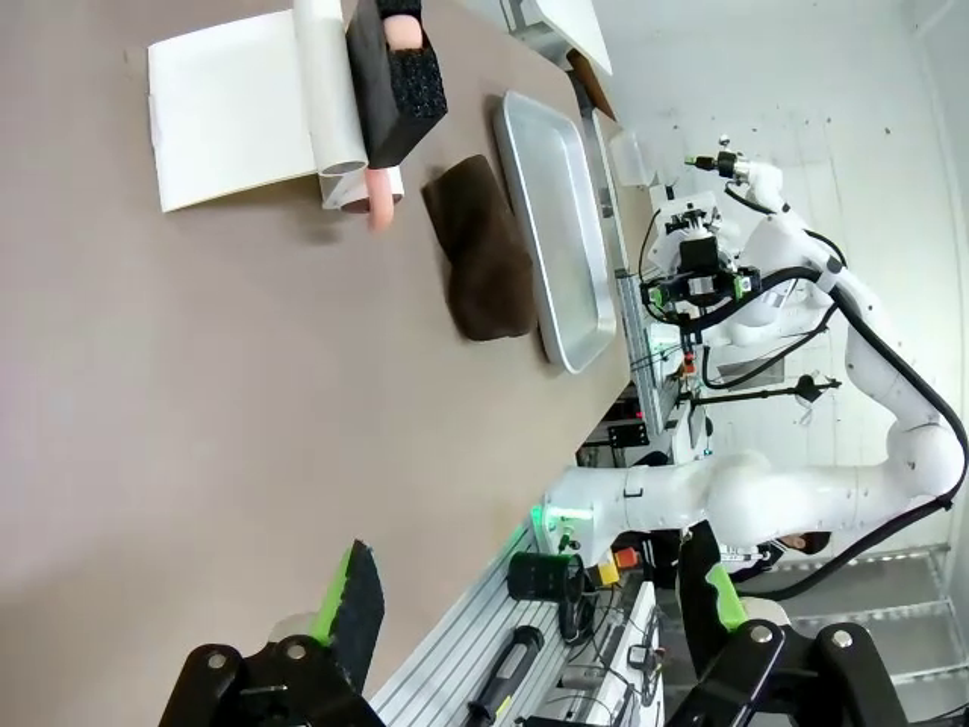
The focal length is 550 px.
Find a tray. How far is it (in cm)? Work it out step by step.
Location: (553, 227)
Edge pixels: (528, 97), (591, 363)
Size in the image = √((591 - 528)² + (363 - 97)²) = 273 px
Real size ≈ 36.3 cm
Distance = focal length × real size / size in the image = 550 × 36.3 / 273 = 73.1 cm
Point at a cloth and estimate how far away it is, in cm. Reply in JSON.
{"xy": [477, 250], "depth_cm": 46.9}
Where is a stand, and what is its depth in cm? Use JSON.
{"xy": [229, 106], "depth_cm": 24.3}
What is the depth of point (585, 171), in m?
0.845
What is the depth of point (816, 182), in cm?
287.2
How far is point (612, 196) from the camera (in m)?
1.816
